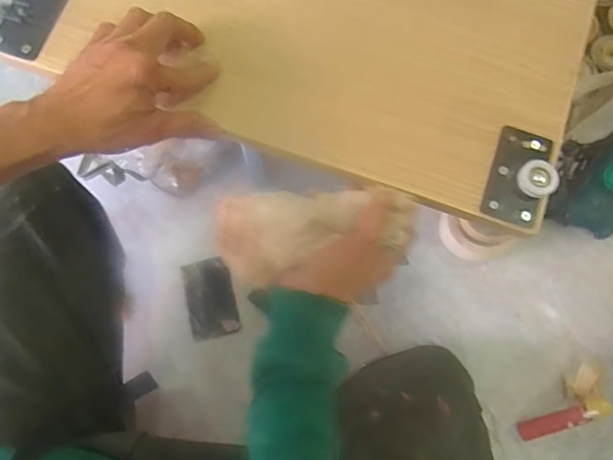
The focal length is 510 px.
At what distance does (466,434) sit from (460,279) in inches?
10.31

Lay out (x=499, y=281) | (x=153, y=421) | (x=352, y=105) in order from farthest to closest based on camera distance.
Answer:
(x=499, y=281)
(x=153, y=421)
(x=352, y=105)

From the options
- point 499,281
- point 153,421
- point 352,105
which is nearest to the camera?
point 352,105

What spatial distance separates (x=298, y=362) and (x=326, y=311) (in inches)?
1.76

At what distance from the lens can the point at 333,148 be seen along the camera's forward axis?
44.5 cm

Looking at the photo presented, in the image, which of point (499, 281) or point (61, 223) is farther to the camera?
point (499, 281)

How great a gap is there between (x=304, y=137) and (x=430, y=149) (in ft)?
0.360

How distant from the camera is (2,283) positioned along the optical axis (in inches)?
19.73

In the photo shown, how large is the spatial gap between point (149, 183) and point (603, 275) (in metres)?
0.716

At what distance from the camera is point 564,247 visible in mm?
789

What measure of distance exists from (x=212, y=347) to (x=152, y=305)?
112 millimetres

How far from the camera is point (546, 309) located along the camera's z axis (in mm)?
770

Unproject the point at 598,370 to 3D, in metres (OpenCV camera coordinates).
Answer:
(0.399, 0.192, 0.700)

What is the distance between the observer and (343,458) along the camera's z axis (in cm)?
52.2

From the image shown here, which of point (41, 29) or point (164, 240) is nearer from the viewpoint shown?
point (41, 29)

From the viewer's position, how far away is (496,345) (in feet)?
2.456

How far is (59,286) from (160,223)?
0.288m

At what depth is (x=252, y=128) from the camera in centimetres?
44.5

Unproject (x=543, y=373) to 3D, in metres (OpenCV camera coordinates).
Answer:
(0.340, 0.206, 0.735)

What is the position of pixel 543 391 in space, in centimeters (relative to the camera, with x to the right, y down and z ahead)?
(33.7, 22.9, 72.5)

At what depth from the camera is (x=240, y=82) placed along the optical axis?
0.458 metres

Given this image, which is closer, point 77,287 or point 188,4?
point 188,4

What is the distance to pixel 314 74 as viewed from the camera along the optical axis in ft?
1.531
